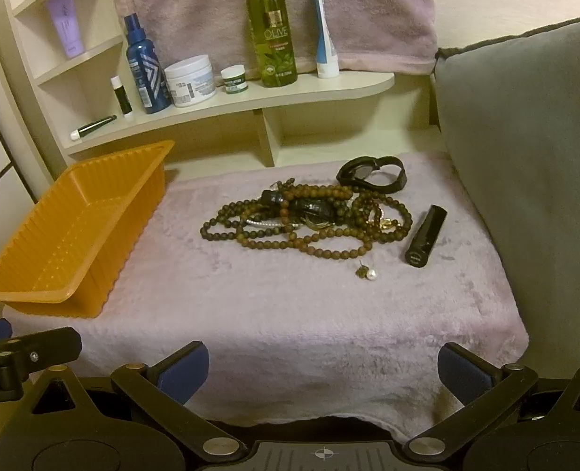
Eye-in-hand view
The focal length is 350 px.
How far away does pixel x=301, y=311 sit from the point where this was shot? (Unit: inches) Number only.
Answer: 11.1
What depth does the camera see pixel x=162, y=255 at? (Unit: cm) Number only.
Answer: 36.9
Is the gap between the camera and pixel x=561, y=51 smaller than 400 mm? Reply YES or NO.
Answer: YES
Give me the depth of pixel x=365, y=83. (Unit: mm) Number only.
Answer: 389
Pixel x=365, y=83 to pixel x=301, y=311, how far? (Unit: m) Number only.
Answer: 0.280
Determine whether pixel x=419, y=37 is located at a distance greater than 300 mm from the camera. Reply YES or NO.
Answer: YES
